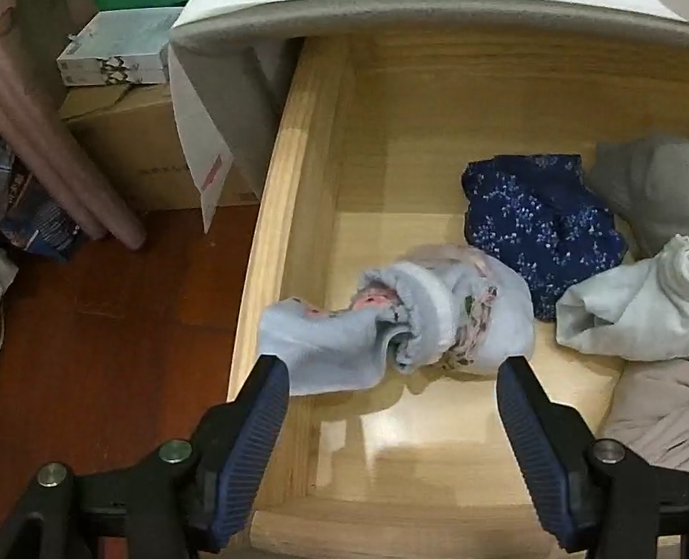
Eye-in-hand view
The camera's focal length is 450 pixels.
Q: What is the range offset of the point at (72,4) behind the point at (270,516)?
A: around 30.9 cm
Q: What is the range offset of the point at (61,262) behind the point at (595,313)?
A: around 50.1 cm
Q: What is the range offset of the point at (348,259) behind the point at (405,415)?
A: around 3.4 cm
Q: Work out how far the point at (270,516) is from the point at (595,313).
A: around 15.6 cm
